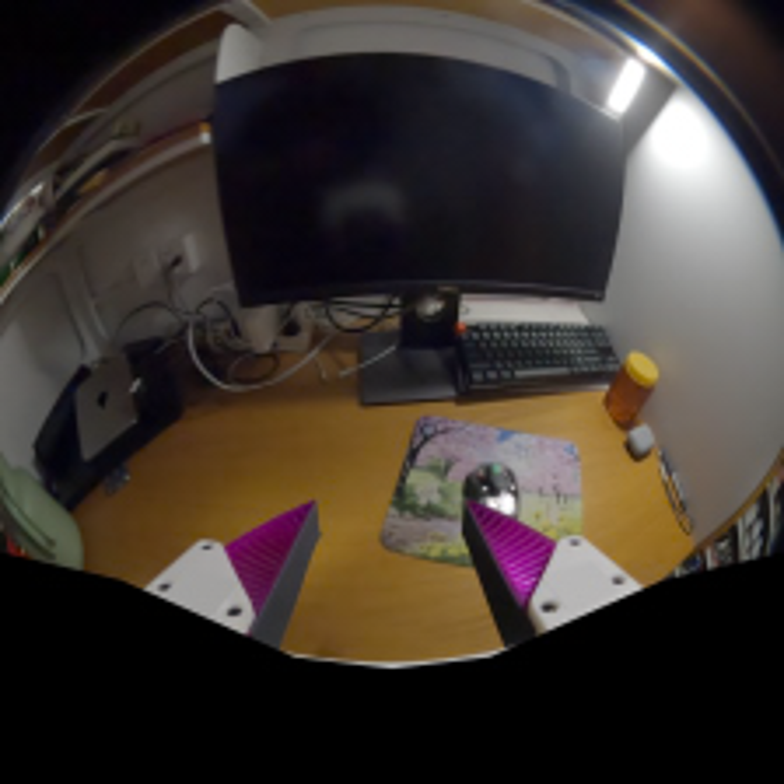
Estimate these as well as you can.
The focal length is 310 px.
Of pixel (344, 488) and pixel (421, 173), pixel (344, 488) is lower.
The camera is 14.4 inches above the table.
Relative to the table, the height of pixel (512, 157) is 14.7 inches.
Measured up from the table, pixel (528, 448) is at 0.0 inches.
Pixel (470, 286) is 7.5 inches above the table.
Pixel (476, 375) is 2.0 inches above the table.
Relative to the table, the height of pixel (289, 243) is 10.1 inches.
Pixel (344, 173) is 13.3 inches above the table.
